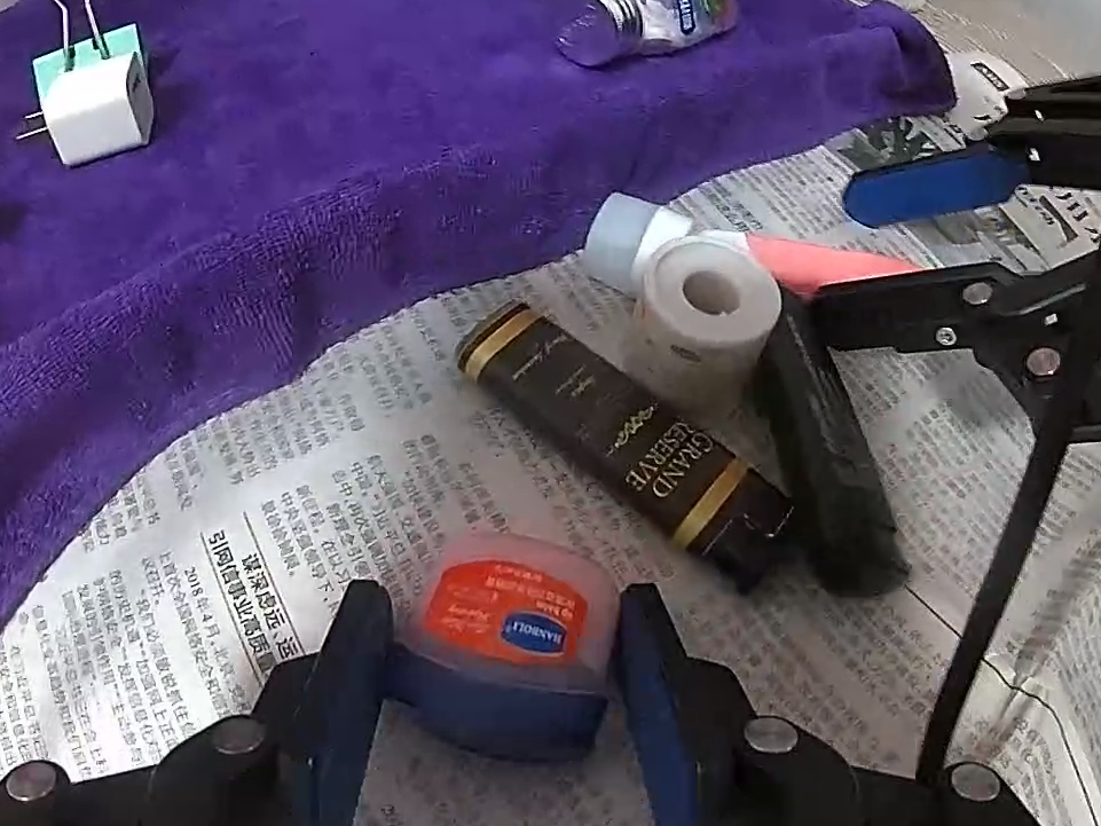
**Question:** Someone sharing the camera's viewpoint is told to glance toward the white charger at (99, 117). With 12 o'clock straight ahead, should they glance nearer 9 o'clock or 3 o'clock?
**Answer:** 9 o'clock.

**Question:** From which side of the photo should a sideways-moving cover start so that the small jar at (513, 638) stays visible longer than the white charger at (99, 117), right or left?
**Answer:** Left.

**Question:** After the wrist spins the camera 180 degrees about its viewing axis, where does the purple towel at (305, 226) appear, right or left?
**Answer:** Right.

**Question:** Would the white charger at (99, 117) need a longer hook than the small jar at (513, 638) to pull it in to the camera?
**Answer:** Yes.

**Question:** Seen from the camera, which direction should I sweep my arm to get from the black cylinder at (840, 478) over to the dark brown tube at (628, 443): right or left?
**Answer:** Left.

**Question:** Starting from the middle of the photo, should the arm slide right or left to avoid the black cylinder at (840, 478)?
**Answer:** Left.

